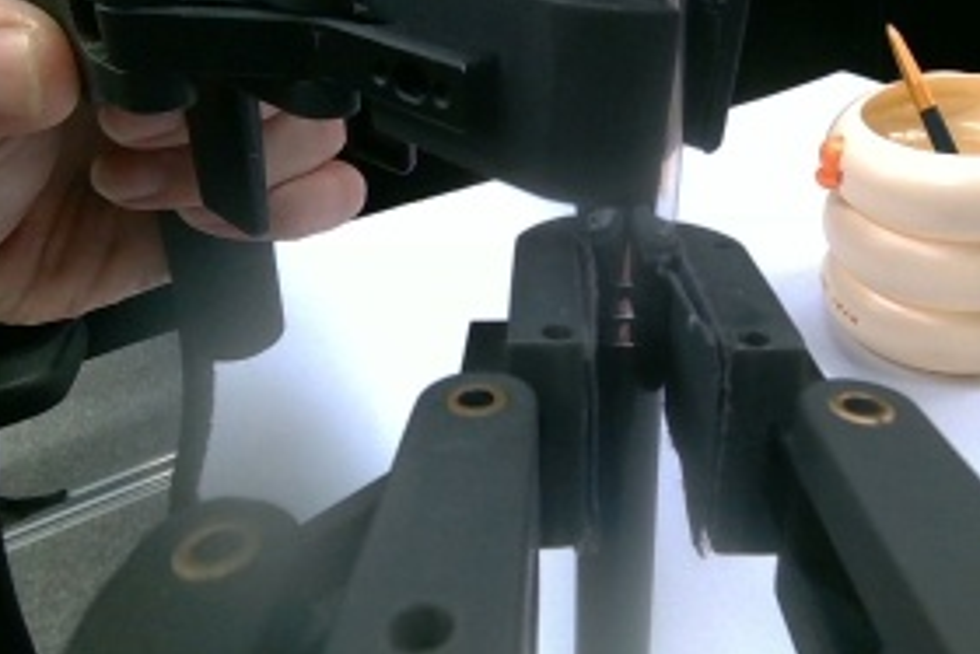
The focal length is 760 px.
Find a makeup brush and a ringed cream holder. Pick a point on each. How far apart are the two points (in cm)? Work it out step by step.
Makeup brush: at (897, 47), depth ≈ 32.4 cm
Ringed cream holder: at (960, 232), depth ≈ 26.9 cm
Offset across the image ≈ 8.0 cm
Depth offset = 32.4 − 26.9 = 5.5 cm
Total distance = √(offset across the image² + depth offset²) = √(8.0² + 5.5²) = 9.7 cm
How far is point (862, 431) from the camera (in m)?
0.07
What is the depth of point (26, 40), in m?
0.12
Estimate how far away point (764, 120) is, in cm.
55.1
